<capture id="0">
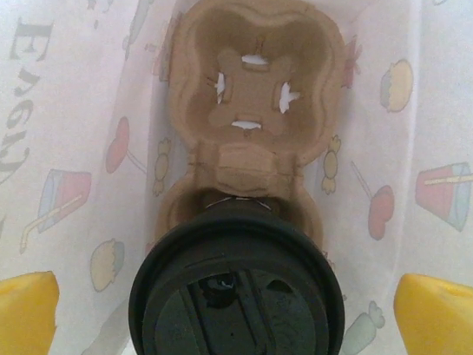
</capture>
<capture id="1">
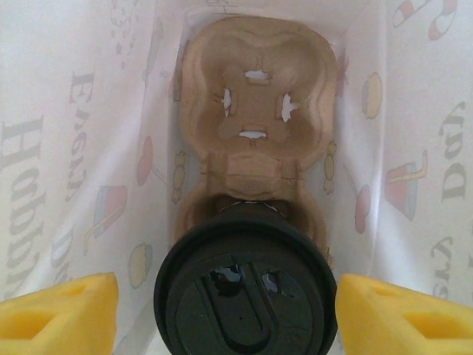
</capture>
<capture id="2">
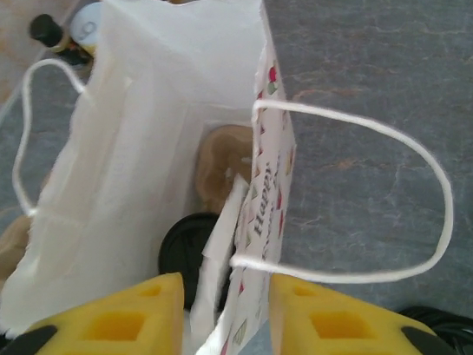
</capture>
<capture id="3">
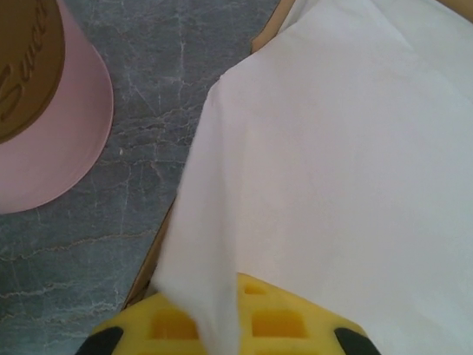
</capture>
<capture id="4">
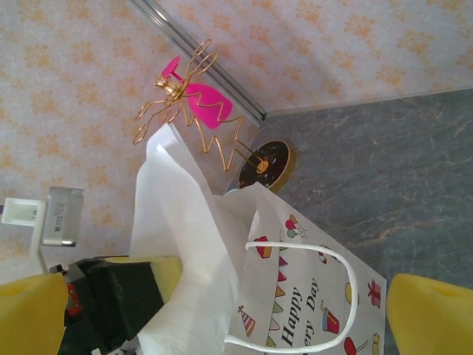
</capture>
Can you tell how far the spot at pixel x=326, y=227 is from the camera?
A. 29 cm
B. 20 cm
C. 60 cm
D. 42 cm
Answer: C. 60 cm
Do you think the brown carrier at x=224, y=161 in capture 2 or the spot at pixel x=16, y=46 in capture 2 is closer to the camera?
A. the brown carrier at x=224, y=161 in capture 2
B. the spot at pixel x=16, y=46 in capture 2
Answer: A. the brown carrier at x=224, y=161 in capture 2
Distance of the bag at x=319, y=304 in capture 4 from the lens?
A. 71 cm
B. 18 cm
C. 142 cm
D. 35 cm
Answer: D. 35 cm
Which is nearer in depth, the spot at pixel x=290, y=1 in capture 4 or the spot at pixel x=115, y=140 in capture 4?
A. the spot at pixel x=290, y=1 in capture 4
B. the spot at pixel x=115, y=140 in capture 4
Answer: A. the spot at pixel x=290, y=1 in capture 4
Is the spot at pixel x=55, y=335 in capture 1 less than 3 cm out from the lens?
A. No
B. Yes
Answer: A. No
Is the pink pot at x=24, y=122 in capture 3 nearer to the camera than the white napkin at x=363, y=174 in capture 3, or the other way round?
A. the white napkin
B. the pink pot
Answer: B. the pink pot
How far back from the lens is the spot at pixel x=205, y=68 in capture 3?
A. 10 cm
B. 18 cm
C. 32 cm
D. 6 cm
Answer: B. 18 cm
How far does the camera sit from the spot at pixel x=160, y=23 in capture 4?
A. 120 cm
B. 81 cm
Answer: B. 81 cm
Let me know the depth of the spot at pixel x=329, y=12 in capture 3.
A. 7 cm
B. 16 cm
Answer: B. 16 cm
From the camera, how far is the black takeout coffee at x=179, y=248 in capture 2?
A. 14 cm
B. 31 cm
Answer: B. 31 cm
